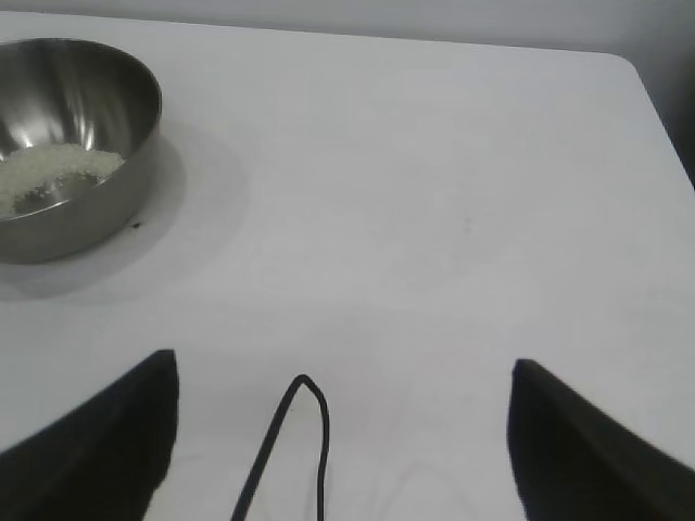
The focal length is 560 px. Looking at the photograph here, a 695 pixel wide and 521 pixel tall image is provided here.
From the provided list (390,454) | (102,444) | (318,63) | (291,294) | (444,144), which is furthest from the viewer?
(318,63)

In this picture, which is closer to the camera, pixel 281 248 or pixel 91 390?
pixel 91 390

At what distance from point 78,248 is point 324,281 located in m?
0.178

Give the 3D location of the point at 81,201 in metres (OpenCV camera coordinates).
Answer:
(-0.175, -0.031, 0.365)

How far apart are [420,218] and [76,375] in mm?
277

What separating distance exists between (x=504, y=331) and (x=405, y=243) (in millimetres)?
103

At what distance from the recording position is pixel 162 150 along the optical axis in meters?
0.509

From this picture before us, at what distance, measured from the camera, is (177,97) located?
1.856 ft

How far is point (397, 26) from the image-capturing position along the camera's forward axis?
2.334 ft

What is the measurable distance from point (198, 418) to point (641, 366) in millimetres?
293

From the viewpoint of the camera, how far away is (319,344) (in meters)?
0.381

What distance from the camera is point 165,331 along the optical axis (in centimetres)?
38.3

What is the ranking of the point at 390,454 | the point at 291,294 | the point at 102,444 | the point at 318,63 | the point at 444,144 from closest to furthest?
1. the point at 102,444
2. the point at 390,454
3. the point at 291,294
4. the point at 444,144
5. the point at 318,63

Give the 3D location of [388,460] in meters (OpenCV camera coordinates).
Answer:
(0.022, 0.125, 0.330)

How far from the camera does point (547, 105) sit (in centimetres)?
58.0

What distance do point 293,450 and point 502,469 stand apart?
0.404ft

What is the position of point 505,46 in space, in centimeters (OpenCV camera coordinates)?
(19.4, -25.5, 70.6)

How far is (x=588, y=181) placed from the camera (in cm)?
50.3

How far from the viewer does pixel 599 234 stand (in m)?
0.459

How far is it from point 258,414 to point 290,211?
179mm

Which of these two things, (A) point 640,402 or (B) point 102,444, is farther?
(A) point 640,402

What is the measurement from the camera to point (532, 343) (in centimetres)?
38.8
